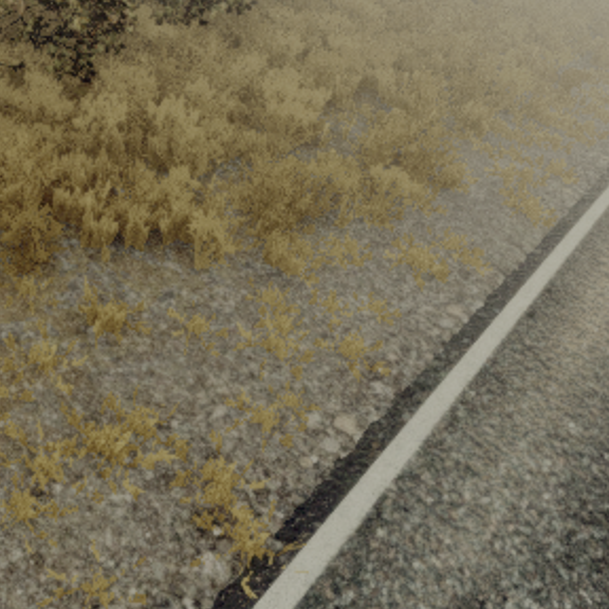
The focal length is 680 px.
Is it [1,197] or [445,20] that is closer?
[1,197]

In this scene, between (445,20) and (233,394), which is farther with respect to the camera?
(445,20)

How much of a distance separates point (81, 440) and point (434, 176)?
6.69m

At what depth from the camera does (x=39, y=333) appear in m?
4.68

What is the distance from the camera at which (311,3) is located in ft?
41.5

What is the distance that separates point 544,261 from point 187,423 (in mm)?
5400

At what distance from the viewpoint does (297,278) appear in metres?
6.56

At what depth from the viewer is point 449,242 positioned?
820 centimetres

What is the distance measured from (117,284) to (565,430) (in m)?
3.89

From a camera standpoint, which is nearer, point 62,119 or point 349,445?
point 349,445

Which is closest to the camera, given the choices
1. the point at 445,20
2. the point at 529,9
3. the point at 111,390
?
the point at 111,390

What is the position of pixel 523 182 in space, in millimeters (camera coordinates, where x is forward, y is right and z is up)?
(10331, 2886, 1676)

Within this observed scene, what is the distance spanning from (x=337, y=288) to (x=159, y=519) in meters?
3.25

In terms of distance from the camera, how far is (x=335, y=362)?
5.88 meters

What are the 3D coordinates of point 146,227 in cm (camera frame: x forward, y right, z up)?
(569, -138, 66)

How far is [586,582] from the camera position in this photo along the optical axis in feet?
16.2

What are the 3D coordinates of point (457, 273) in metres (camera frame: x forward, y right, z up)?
(7.87, 1.56, 0.32)

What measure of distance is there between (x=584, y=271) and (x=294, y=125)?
3.74m

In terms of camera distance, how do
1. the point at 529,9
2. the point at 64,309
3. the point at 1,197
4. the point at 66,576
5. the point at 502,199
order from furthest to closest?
the point at 529,9 > the point at 502,199 > the point at 1,197 > the point at 64,309 > the point at 66,576

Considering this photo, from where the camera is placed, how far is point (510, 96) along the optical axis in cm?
1264

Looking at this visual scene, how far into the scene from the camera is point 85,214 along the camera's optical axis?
5453 millimetres

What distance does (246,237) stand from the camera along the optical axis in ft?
22.0

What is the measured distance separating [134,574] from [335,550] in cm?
126
